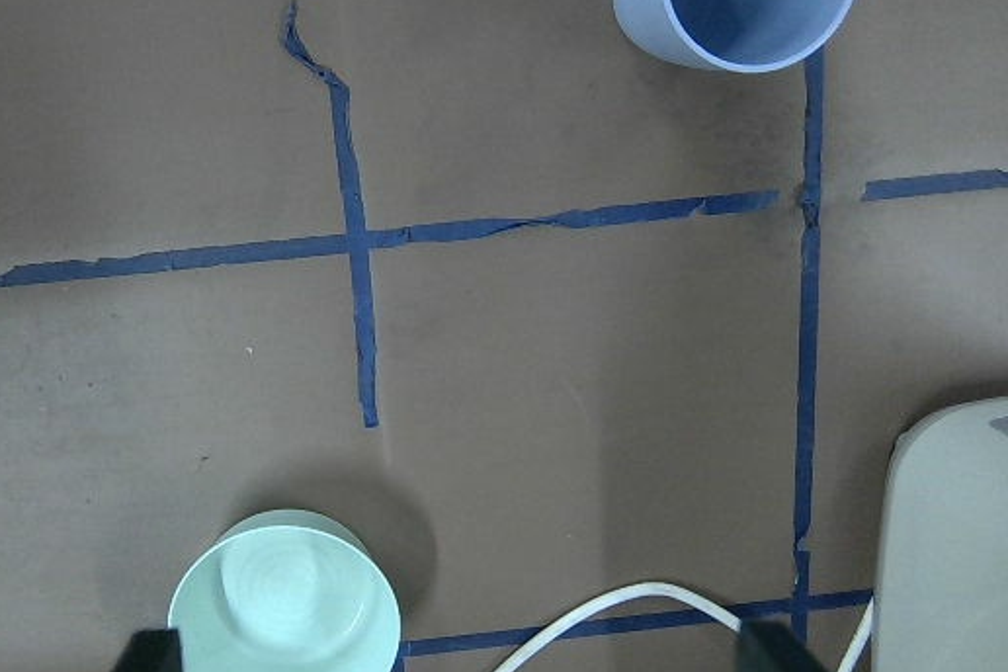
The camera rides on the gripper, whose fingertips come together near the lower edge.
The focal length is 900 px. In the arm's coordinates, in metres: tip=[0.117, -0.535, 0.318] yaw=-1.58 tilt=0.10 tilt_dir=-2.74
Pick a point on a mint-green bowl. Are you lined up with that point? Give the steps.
Mint-green bowl: at (286, 620)
Going straight down, the gripper lands at: (387, 320)
Error right in the image ~ -0.060 m
Error up in the image ~ -0.171 m
Image right, in the arm's axes = (cos(yaw), sin(yaw)) = (cos(-1.58), sin(-1.58)) = (-0.009, -1.000)
Image up, in the arm's axes = (-sin(yaw), cos(yaw)) = (1.000, -0.009)
Move = error right * image right + error up * image up = -0.060 * (-0.009, -1.000) + (-0.171) * (1.000, -0.009) = (-0.170, 0.062) m
Goal = tip + move = (0.117, -0.535) + (-0.170, 0.062) = (-0.053, -0.473) m
Length of the move = sqrt((-0.170)**2 + 0.062**2) = 0.181 m
Lined up (within 0.02 m)? 0.181 >= 0.02, so no
